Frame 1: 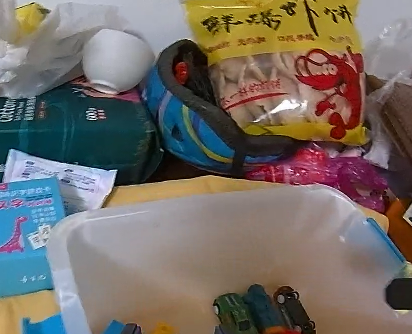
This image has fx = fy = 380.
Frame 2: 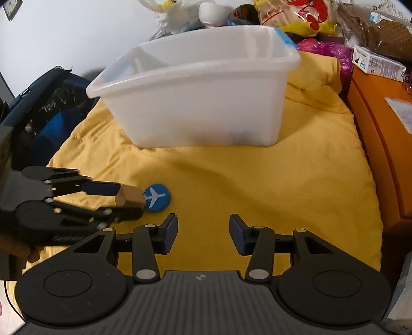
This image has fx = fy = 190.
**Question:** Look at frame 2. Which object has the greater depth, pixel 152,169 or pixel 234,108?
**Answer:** My answer is pixel 152,169.

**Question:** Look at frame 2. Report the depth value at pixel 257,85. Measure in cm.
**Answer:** 19 centimeters from the camera.

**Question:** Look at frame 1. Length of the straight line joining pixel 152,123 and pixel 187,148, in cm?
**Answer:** My estimate is 6 centimeters.

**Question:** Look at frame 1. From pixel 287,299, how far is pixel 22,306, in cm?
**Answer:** It comes to 28 centimeters.

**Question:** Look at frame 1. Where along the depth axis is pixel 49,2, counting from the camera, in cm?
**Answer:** Pixel 49,2 sits about 49 centimeters away.

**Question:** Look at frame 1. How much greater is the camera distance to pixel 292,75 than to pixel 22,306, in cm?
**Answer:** About 19 centimeters further away.

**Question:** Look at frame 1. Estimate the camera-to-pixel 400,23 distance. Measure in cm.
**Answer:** 53 centimeters, roughly.

